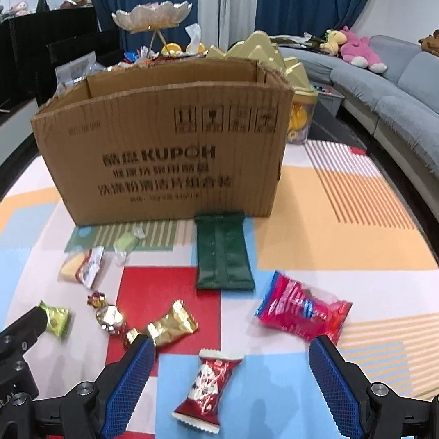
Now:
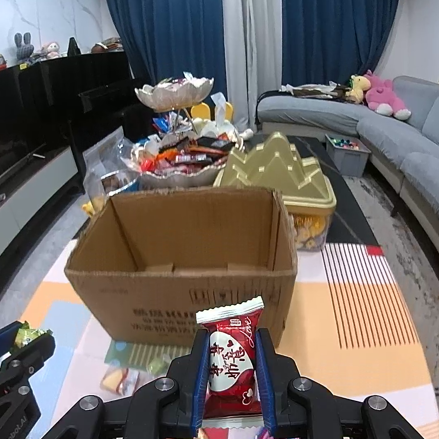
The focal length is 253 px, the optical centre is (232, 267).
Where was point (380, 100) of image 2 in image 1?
[355, 53]
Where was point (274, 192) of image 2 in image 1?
[258, 63]
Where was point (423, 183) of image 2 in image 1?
[399, 121]
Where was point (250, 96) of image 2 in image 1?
[221, 44]
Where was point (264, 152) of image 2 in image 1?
[245, 45]
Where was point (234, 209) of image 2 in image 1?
[216, 81]
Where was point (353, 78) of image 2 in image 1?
[329, 32]
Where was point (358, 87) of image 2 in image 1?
[334, 40]
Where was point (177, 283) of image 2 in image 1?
[160, 98]
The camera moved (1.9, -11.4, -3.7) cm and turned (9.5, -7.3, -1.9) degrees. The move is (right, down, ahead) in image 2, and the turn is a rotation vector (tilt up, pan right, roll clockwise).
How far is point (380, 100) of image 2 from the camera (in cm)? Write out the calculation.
In image 1: (355, 53)
Lens distortion: too large to triangulate
Estimated depth ≈ 153.2 cm
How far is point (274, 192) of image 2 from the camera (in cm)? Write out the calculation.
In image 1: (258, 63)
Lens distortion: too large to triangulate
Estimated depth ≈ 30.3 cm
